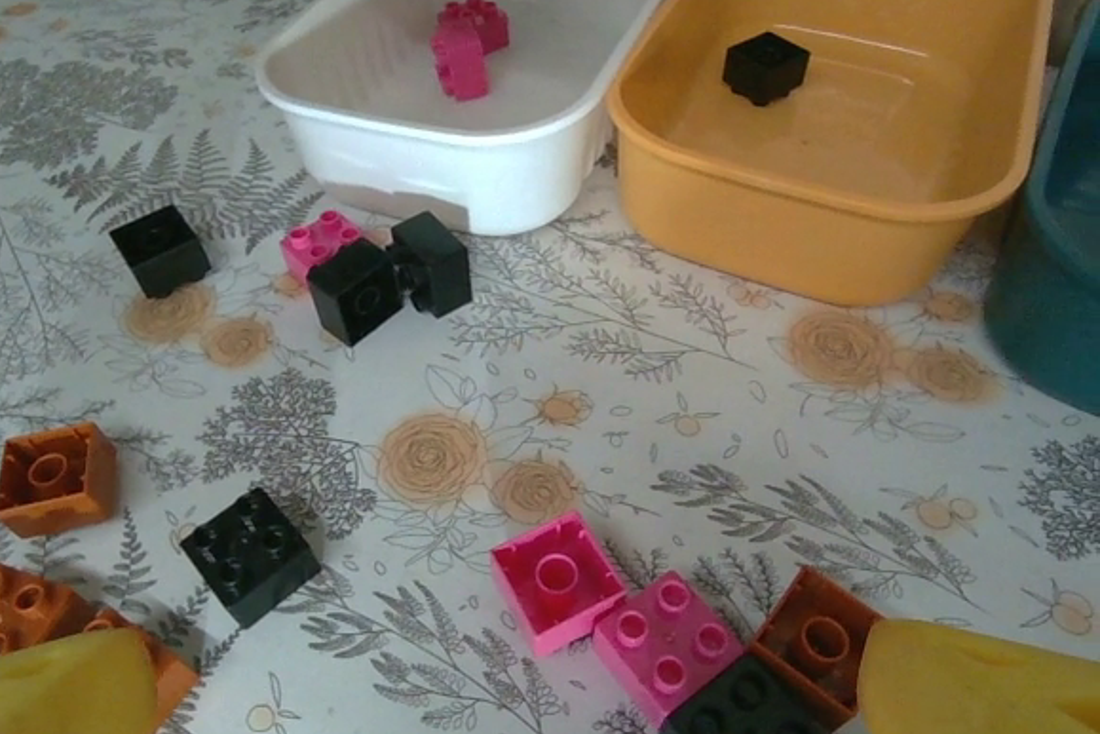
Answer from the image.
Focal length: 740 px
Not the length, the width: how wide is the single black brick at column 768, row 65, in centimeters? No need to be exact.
Roughly 4 cm.

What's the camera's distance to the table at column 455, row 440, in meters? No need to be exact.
0.28 m, roughly.

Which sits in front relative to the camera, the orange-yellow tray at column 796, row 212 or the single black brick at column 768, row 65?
The nearer one is the orange-yellow tray.

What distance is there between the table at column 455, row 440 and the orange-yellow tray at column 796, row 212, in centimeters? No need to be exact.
It's about 16 cm.

